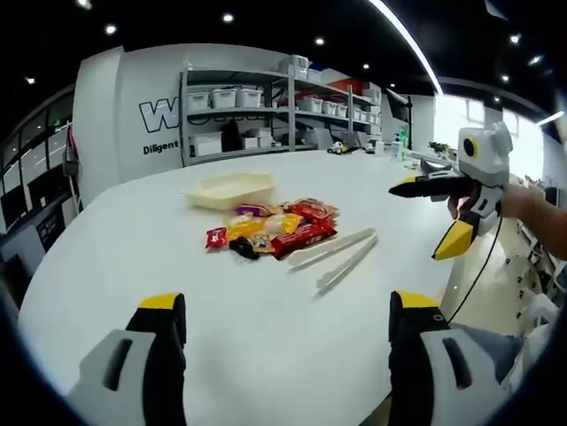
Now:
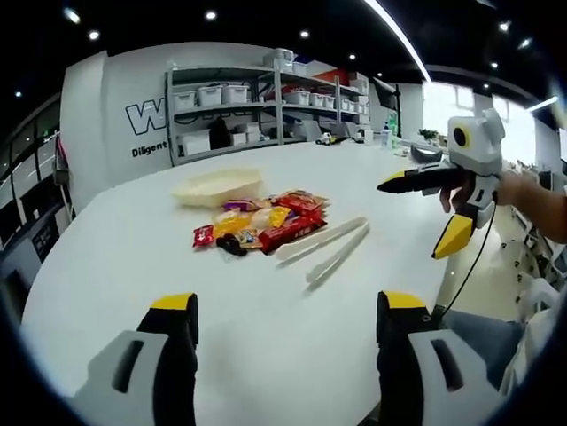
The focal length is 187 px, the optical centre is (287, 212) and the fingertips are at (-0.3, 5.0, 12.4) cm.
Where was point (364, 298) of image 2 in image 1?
[371, 304]
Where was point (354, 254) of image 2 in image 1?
[363, 262]
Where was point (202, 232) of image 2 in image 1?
[215, 233]
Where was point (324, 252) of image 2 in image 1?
[334, 260]
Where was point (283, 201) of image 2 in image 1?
[296, 209]
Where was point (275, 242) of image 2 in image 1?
[287, 248]
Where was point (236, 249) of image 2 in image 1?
[248, 253]
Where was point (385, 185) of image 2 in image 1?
[396, 189]
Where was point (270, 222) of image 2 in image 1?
[283, 228]
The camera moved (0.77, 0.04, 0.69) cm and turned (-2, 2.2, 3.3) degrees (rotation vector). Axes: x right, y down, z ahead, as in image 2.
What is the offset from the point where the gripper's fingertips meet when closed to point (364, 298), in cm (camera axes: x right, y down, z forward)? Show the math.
Same point in image 1: (371, 304)
Lens distortion: too large to triangulate
Depth by eye ≈ 14.4 cm
Right of the camera ≈ 6.9 cm
Down from the camera ≈ 7.6 cm
Offset = (right, down, depth) - fingertips = (6.9, 7.6, 14.4) - (-0.3, 5.0, 12.4) = (7.2, 2.6, 2.0) cm
Between the fingers? no
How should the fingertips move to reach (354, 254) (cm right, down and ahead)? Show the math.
Same point in image 1: (363, 262)
Lens distortion: small
With the camera's turn undone = (363, 262) rotated by (2, -2.2, -3.3) degrees = (357, 250)
Shift in y = 250 - 254 = -4 px, too small to triangulate
Depth by eye ≈ 20.1 cm
Right of the camera ≈ 7.7 cm
Down from the camera ≈ 4.8 cm
Offset = (right, down, depth) - fingertips = (7.7, 4.8, 20.1) - (-0.3, 5.0, 12.4) = (8.0, -0.2, 7.7) cm
Between the fingers? no
